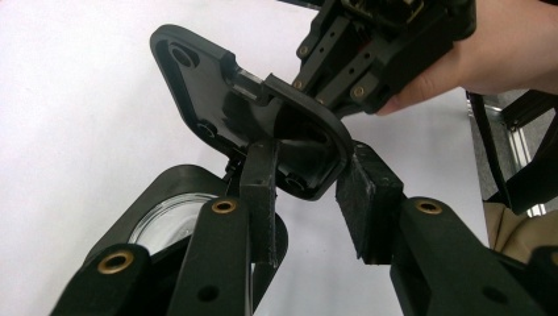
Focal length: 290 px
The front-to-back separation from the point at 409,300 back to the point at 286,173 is 64 millimetres.
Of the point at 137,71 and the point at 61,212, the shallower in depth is the point at 61,212.
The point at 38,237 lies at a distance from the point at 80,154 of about 66 millimetres.
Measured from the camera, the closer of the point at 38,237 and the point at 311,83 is the point at 311,83.
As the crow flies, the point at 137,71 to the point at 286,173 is 217 millimetres.
